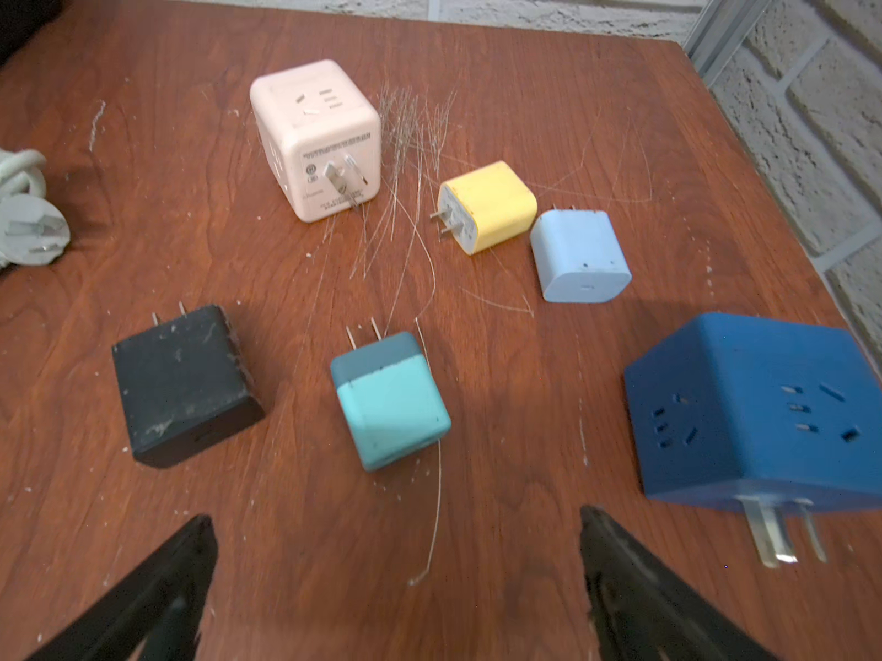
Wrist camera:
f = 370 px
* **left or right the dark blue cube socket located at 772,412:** right
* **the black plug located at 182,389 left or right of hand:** left
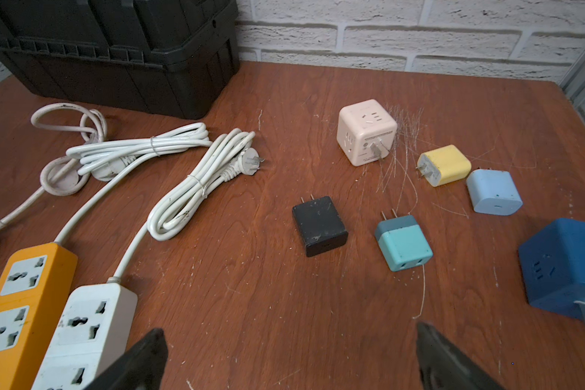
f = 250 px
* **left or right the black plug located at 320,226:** right
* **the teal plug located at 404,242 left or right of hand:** right
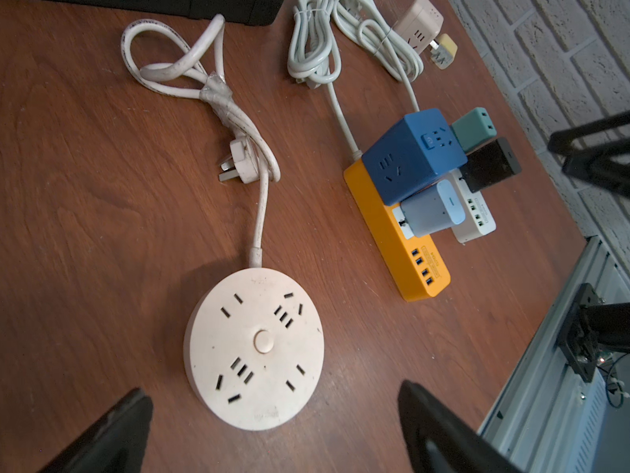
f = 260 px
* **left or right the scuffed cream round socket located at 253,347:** left
